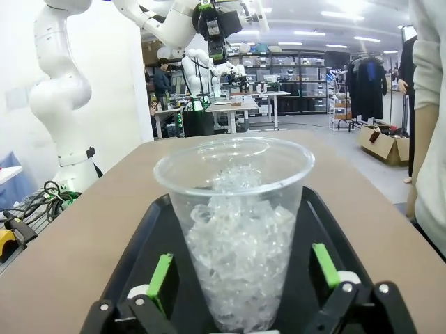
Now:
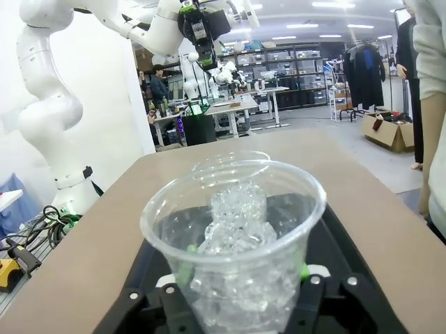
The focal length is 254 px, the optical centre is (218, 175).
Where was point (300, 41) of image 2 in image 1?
[306, 48]
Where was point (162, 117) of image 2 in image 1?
[163, 110]
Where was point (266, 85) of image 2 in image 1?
[268, 89]
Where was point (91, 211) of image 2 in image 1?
[92, 188]
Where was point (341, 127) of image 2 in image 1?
[338, 136]
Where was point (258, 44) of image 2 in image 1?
[264, 47]
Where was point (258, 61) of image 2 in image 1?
[263, 64]
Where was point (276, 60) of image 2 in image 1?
[280, 64]
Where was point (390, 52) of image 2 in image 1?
[394, 67]
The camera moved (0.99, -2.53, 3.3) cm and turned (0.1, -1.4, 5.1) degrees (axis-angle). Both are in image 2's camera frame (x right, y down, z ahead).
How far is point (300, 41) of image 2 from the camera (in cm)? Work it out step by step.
Same point in image 1: (306, 48)
Lens distortion: too large to triangulate
Depth ≈ 507.4 cm
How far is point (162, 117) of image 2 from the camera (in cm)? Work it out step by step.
Same point in image 1: (163, 110)
Lens distortion: small
With the camera's turn undone = (163, 110) rotated by (-0.1, 1.4, -5.1) degrees = (164, 116)
Shift in x = 164 - 162 = 2 px, too small to triangulate
Depth ≈ 274.8 cm
